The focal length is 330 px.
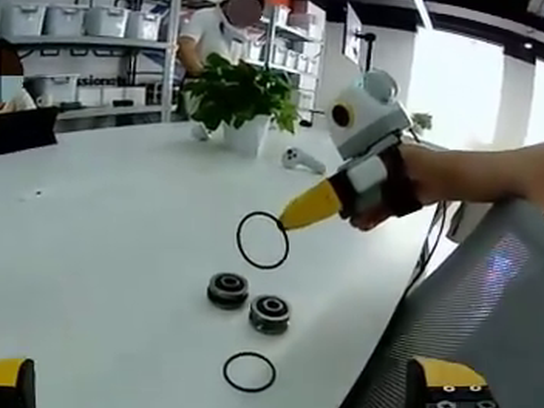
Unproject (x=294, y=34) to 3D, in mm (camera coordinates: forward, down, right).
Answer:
(4197, -2396, 373)

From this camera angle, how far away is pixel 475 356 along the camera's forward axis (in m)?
0.200

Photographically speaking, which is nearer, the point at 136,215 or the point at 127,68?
the point at 136,215

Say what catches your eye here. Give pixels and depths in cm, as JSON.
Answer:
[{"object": "wheels", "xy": [226, 288], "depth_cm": 32.4}, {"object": "potted plant", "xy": [240, 102], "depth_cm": 92.8}]

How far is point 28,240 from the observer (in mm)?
351

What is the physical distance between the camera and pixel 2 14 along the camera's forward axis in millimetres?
1248

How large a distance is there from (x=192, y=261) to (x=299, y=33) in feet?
14.816

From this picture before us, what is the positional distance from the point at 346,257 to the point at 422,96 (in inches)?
218.24

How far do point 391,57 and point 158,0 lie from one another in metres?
4.135

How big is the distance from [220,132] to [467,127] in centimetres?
506.8

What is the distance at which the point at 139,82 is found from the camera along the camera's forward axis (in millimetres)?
2826

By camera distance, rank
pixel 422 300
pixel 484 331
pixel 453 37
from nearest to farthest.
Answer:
pixel 484 331, pixel 422 300, pixel 453 37

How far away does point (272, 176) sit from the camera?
0.800 meters

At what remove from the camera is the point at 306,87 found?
477.2cm

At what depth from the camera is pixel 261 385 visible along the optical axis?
0.234 metres

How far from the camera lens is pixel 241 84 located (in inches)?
35.97

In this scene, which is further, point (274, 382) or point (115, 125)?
point (115, 125)

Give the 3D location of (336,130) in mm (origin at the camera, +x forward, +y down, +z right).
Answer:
(325, -75, 66)
